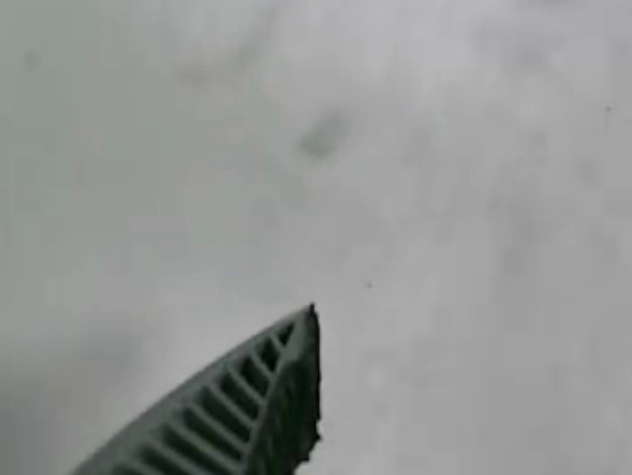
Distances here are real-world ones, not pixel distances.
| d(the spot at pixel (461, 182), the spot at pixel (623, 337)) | 1.5 in |
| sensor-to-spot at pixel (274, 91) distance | 5.8 in |
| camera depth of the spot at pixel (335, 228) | 5.8 in |
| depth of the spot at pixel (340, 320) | 5.8 in |
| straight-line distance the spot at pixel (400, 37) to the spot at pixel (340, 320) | 2.0 in |
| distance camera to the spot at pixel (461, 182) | 5.7 in |
